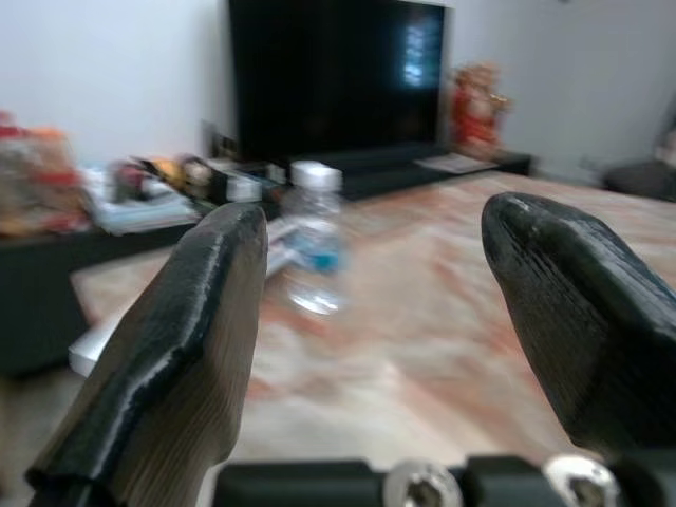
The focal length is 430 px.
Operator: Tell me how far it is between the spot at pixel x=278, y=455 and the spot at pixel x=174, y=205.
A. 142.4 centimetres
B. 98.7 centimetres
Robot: B
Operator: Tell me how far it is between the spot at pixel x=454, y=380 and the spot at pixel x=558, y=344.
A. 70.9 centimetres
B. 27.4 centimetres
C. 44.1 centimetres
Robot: B
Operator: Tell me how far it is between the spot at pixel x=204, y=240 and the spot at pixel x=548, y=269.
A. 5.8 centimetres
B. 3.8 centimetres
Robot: A
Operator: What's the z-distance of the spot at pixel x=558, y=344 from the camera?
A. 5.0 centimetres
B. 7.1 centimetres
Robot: B
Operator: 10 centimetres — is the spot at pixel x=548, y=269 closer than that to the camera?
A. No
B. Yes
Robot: B
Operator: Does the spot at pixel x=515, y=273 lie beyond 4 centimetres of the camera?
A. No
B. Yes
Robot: B
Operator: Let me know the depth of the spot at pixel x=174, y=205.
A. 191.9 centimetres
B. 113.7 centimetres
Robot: B
